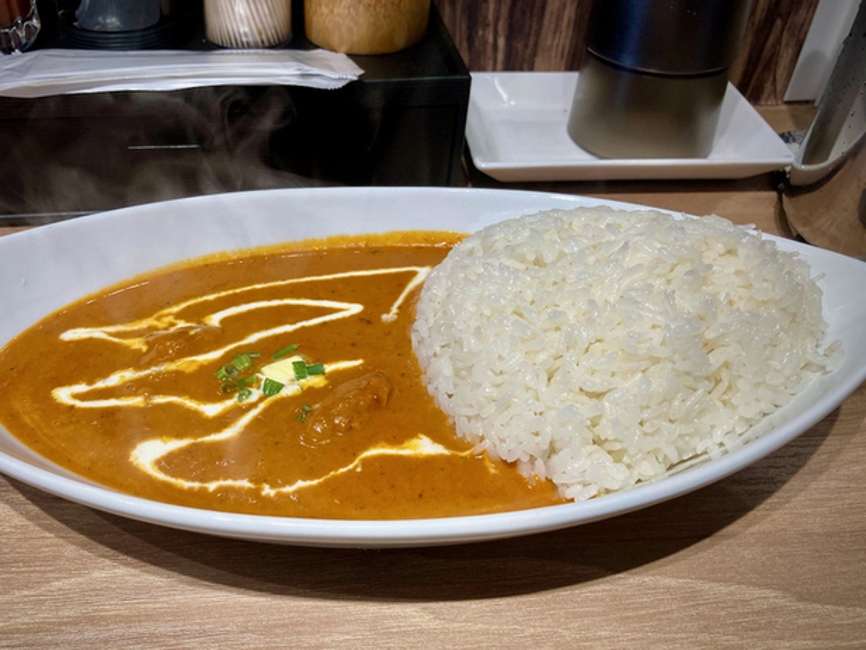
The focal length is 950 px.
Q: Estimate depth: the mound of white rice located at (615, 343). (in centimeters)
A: about 30.7 centimeters
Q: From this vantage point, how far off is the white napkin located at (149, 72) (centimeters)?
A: about 38.6 centimeters
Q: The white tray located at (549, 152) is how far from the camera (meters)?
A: about 0.468 meters
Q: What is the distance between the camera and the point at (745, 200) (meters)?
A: about 0.451 meters
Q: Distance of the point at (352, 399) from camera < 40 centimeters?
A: yes
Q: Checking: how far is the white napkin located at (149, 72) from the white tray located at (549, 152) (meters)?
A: about 0.197 meters
